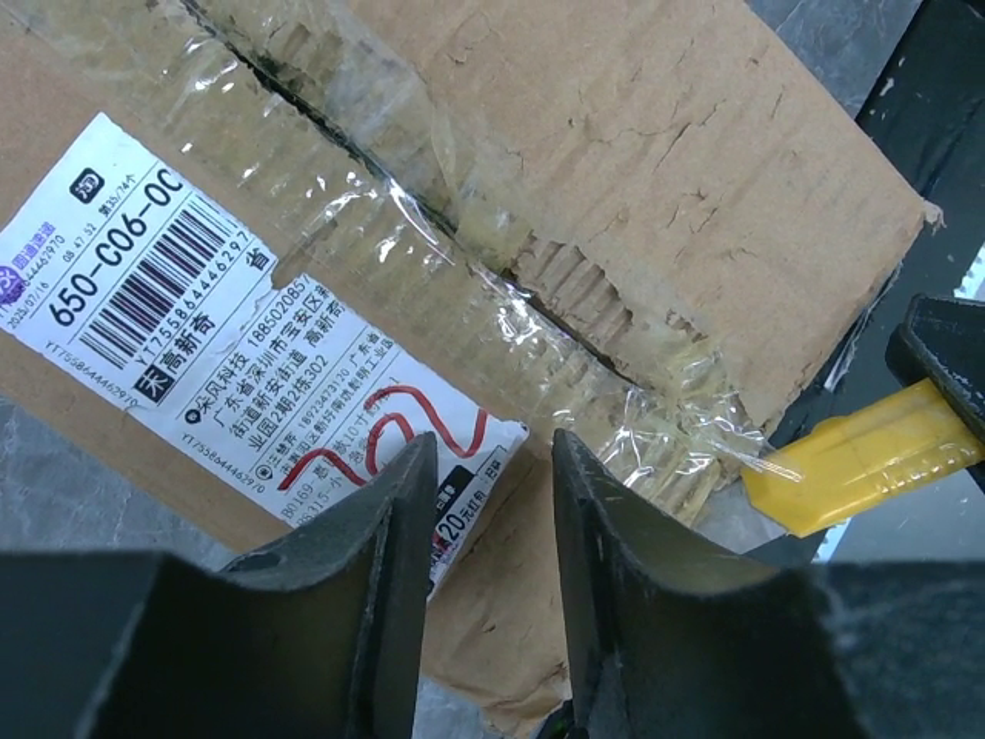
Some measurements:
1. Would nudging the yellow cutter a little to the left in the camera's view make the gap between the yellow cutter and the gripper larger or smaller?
smaller
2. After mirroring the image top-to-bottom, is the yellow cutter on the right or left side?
right
